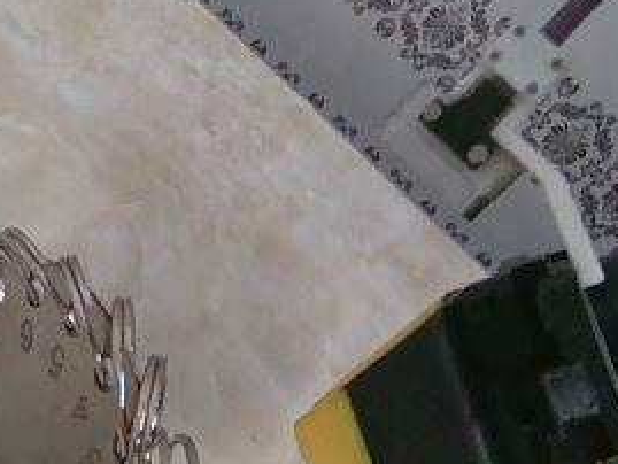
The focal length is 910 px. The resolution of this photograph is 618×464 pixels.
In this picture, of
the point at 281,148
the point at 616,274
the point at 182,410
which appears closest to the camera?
the point at 616,274

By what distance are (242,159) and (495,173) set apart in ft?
0.861

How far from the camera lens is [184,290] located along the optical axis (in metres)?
0.412

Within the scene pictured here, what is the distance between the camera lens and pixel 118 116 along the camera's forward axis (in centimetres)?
46.6

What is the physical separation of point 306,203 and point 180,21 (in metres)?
0.148

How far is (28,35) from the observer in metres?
0.458

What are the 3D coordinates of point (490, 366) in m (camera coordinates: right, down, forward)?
(0.051, 0.039, 0.271)

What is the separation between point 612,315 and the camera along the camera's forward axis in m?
0.269

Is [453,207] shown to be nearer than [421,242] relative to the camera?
No

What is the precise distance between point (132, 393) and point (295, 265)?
0.374 meters

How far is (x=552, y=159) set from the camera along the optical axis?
69.1 cm

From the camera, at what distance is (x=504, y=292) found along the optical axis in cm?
26.7

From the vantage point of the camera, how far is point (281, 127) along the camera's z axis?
0.578 m

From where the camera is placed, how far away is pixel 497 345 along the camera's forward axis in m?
0.269

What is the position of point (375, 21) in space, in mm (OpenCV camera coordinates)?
(46, -152, 684)

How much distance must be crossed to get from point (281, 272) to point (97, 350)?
1.162 ft

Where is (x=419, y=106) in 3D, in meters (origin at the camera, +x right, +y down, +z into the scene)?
(0.031, -0.037, 0.279)

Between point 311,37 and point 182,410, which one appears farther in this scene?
point 311,37

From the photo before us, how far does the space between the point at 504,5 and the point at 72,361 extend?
0.585m

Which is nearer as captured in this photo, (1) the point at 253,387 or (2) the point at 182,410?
(2) the point at 182,410

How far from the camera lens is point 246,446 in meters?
0.375

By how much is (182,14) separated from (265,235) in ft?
0.598

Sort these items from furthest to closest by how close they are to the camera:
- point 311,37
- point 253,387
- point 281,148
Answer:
point 311,37
point 281,148
point 253,387
